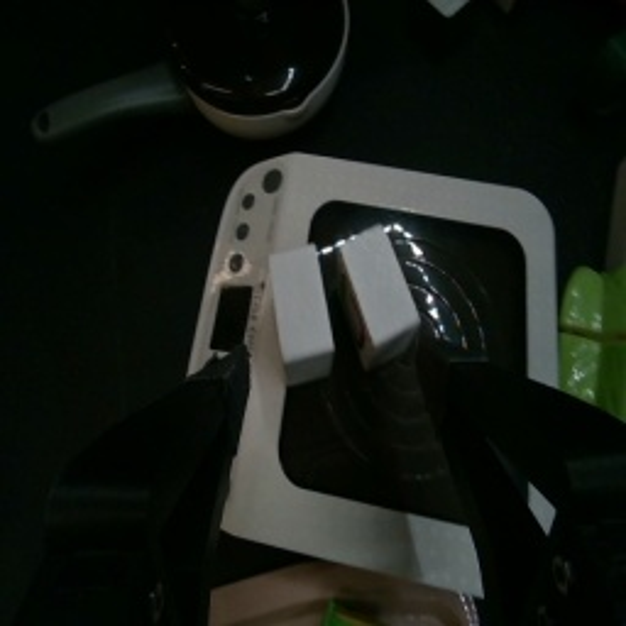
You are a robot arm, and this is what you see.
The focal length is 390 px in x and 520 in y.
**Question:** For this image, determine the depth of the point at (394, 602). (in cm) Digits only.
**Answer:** 17.8

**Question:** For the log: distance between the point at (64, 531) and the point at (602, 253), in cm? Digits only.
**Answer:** 27.4

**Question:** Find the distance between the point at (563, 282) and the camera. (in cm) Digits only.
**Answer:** 22.2

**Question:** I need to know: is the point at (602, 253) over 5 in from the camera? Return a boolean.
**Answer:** true

